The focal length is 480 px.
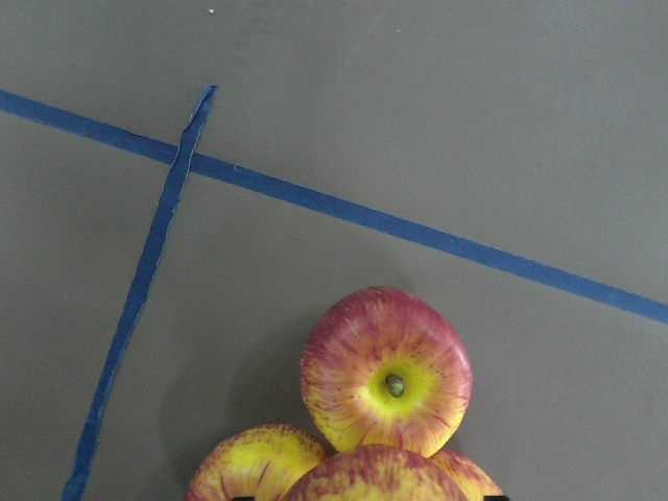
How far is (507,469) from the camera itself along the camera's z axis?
242 millimetres

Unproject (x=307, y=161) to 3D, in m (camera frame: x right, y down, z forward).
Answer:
(-0.013, -0.046, 0.241)

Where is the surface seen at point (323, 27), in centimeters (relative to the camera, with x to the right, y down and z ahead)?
(-0.6, -11.3, 24.3)

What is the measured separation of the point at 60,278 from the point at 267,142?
0.121 m

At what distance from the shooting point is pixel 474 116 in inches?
9.69

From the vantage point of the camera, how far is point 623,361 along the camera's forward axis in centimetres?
24.7

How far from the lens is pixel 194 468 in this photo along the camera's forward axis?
23.5cm

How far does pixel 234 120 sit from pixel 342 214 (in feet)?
0.233

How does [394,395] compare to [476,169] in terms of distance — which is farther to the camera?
[476,169]

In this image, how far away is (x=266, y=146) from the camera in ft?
0.790

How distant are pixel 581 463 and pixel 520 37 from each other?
22.0 cm

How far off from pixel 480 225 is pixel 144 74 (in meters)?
0.183

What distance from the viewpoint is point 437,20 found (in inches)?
9.68

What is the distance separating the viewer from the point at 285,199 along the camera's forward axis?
24.0 cm

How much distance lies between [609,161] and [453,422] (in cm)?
16.1

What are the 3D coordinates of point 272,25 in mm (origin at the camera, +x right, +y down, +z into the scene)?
(-30, -113, 242)

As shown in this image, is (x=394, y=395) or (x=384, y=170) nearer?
(x=394, y=395)

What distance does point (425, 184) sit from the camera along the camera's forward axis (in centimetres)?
24.4

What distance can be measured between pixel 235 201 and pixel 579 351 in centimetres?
18.9

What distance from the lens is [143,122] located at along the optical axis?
0.238m
